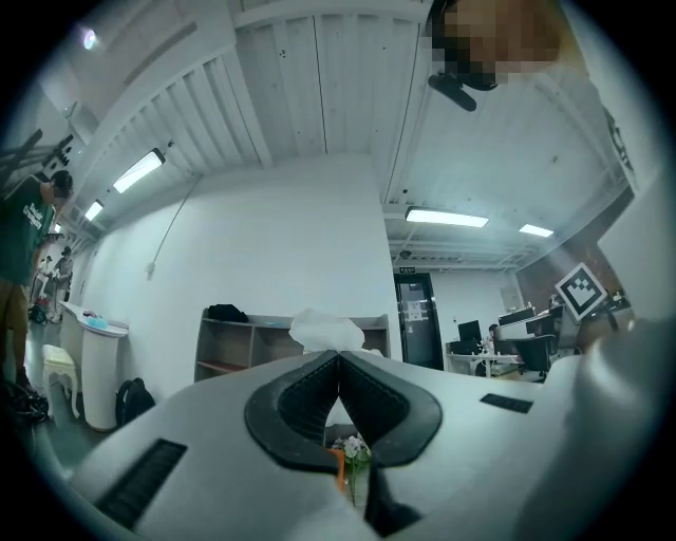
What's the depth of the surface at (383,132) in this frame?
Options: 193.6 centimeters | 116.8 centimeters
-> 116.8 centimeters
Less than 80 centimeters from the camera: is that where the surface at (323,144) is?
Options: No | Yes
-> No
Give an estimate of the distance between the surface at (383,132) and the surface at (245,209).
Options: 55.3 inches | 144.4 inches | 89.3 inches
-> 55.3 inches
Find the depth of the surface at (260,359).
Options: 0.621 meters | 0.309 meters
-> 0.621 meters
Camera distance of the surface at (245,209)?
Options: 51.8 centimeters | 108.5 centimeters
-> 108.5 centimeters
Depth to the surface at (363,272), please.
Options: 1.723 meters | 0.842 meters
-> 0.842 meters
